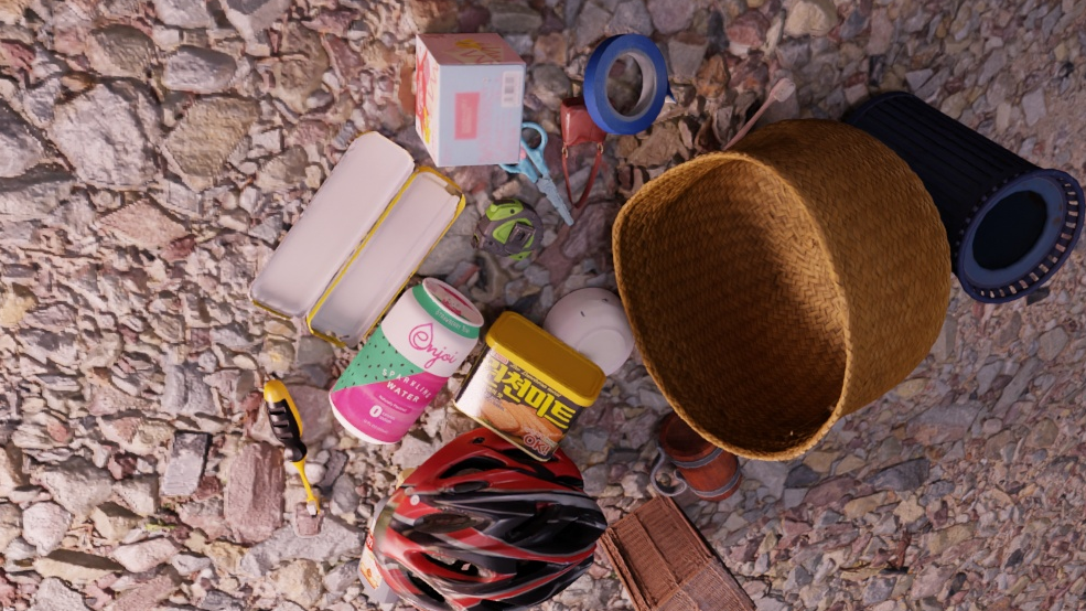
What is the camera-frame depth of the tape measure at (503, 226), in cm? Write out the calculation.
Edge pixels: (473, 234), (542, 234)
True size parallel to the image plane ≈ 7.0 cm
Size in the image = 542 - 473 = 69 px
Focal length ≈ 1010 px
Depth = focal length × true size / size in the image = 1010 × 7.0 / 69 = 102.5 cm
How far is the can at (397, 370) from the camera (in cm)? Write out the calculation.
Edge pixels: (460, 292), (350, 433)
True size parallel to the image plane ≈ 18.2 cm
Size in the image = √((460 - 350)² + (433 - 292)²) = 179 px
Depth = focal length × true size / size in the image = 1010 × 18.2 / 179 = 102.7 cm
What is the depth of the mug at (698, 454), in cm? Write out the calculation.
Edge pixels: (649, 473), (741, 473)
True size parallel to the image plane ≈ 11.5 cm
Size in the image = 741 - 649 = 92 px
Depth = focal length × true size / size in the image = 1010 × 11.5 / 92 = 126.2 cm
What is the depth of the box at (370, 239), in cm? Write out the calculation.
Edge pixels: (404, 149), (283, 318)
True size parallel to the image plane ≈ 20.1 cm
Size in the image = √((404 - 283)² + (318 - 149)²) = 208 px
Depth = focal length × true size / size in the image = 1010 × 20.1 / 208 = 97.6 cm
